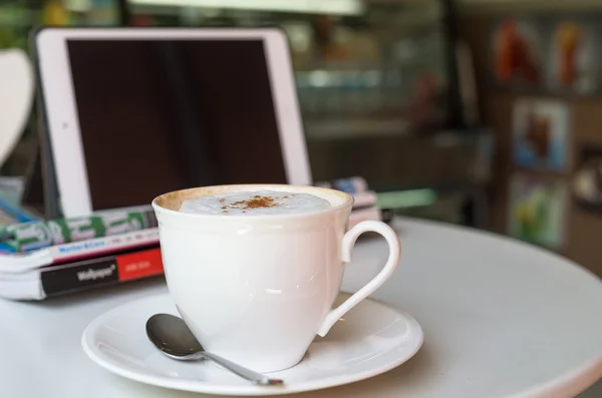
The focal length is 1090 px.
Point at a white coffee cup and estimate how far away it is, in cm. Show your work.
Location: (263, 273)
Edges: (165, 271), (391, 273)
Apparent size = sqrt((391 - 165)^2 + (273 - 271)^2) = 226 px
Physical size ≈ 10.7 cm
Distance from the camera = focal length * physical size / apparent size = 1090 * 10.7 / 226 = 51.6 cm
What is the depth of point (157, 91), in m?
0.801
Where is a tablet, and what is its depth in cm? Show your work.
Location: (167, 112)
Edges: (46, 112), (297, 110)
Apparent size = sqrt((297 - 46)^2 + (112 - 110)^2) = 251 px
Physical size ≈ 18.3 cm
Distance from the camera = focal length * physical size / apparent size = 1090 * 18.3 / 251 = 79.5 cm
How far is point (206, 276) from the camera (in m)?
0.513
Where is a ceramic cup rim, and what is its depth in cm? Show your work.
Location: (252, 187)
Edges: (152, 204), (352, 197)
Apparent size = sqrt((352 - 152)^2 + (204 - 197)^2) = 200 px
Physical size ≈ 10.0 cm
Distance from the camera = focal length * physical size / apparent size = 1090 * 10.0 / 200 = 54.5 cm
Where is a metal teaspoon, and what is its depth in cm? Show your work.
Location: (191, 347)
Edges: (146, 324), (281, 384)
Apparent size = sqrt((281 - 146)^2 + (384 - 324)^2) = 148 px
Physical size ≈ 7.4 cm
Distance from the camera = focal length * physical size / apparent size = 1090 * 7.4 / 148 = 54.5 cm
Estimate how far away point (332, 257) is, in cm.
52.8
